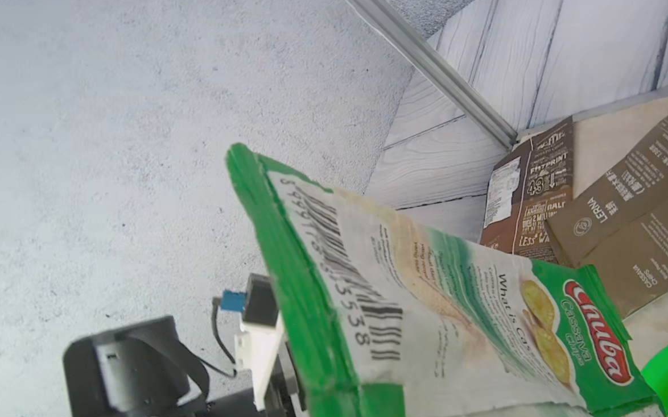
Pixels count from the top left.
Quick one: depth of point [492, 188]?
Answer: 695 mm
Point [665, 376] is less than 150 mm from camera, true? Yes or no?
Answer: no
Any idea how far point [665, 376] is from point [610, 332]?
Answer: 154 mm
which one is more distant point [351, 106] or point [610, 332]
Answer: point [351, 106]
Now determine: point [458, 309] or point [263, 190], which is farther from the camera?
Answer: point [458, 309]
